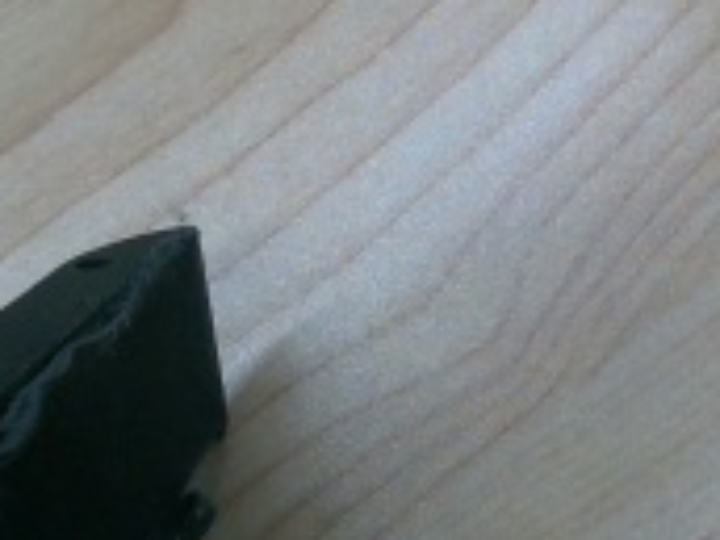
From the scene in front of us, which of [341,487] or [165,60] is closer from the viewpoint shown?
[341,487]

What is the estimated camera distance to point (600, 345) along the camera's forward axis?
9.7 centimetres

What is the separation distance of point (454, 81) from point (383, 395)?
0.042 meters

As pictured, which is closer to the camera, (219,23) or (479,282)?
(479,282)

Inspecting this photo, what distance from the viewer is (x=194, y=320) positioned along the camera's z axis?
0.090 meters

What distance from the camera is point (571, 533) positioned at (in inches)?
3.53

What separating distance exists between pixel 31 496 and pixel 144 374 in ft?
0.052

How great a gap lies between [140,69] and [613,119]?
6.1 centimetres

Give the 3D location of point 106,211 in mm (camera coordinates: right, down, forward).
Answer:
(-29, -7, 117)

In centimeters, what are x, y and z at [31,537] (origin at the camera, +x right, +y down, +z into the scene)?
(-2.2, 1.9, 6.8)

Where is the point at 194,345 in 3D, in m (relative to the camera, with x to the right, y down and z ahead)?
(-0.015, 0.007, 0.089)

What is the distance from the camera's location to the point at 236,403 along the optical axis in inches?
4.05

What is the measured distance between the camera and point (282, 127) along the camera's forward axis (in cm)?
11.7

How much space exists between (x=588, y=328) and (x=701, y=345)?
0.013 meters

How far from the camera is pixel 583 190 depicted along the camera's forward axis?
0.106 metres

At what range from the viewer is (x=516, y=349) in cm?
9.9

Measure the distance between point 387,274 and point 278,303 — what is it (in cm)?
1.3

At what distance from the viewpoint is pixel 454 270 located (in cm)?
10.5

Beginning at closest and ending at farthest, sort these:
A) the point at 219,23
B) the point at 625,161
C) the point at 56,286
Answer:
the point at 56,286, the point at 625,161, the point at 219,23

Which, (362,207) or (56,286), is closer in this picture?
(56,286)

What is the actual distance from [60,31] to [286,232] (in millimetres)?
45

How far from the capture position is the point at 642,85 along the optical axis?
0.363 feet

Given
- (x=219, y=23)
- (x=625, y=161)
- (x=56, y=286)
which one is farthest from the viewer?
(x=219, y=23)
